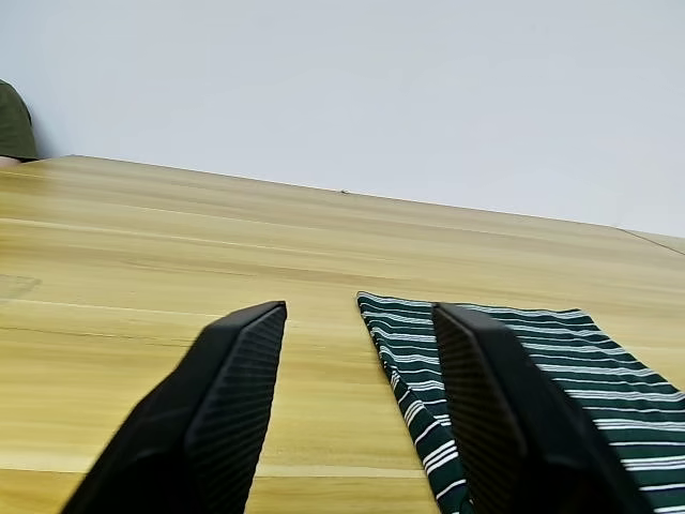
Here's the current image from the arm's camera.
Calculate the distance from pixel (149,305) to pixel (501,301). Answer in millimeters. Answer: About 408 mm.
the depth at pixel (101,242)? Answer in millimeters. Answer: About 389 mm.
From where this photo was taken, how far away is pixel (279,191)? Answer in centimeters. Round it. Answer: About 70 cm.
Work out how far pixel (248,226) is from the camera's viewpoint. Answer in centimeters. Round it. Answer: About 52 cm.
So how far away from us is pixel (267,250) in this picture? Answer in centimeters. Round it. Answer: About 45 cm.
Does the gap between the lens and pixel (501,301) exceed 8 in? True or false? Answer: True.
